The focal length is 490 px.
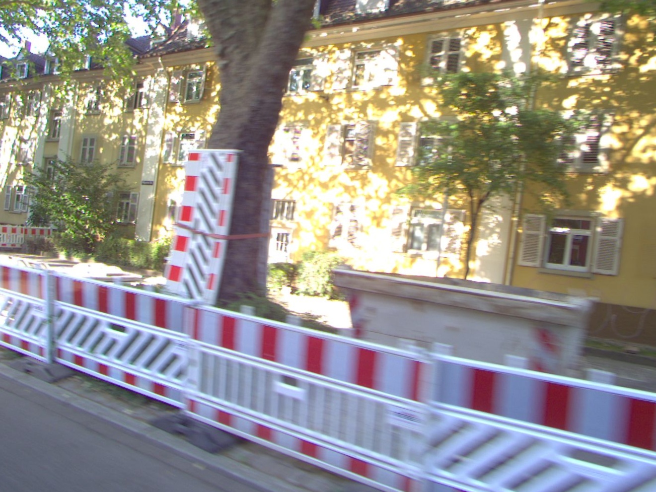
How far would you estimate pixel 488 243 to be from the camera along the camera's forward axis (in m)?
16.0

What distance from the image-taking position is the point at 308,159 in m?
19.8

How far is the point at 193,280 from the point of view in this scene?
6.53m

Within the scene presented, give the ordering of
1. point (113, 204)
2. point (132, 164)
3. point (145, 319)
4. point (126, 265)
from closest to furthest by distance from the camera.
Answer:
point (145, 319) → point (126, 265) → point (113, 204) → point (132, 164)

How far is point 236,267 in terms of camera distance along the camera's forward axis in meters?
6.46

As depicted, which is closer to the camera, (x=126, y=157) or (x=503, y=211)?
(x=503, y=211)

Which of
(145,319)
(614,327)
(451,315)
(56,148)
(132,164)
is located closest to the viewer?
(451,315)

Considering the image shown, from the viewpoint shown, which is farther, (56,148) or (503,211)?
(56,148)

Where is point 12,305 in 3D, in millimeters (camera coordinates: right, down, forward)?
(-4105, 737, 6218)

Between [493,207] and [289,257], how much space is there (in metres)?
7.95

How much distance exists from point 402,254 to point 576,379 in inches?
517

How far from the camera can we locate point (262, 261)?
722 cm

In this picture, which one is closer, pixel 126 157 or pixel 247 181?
pixel 247 181

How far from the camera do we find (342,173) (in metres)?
18.9

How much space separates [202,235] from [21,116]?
31778 mm

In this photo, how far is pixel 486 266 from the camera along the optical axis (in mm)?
16004

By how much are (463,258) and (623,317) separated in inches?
189

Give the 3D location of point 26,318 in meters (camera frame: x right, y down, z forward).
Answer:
(-3.70, 0.86, 5.87)

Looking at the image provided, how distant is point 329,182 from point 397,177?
9.15 ft

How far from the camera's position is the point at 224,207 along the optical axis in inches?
246

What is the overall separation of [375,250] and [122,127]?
16.5m

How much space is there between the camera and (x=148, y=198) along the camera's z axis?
78.9 ft

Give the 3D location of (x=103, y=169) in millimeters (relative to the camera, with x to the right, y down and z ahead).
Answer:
(-12265, -4033, 26545)
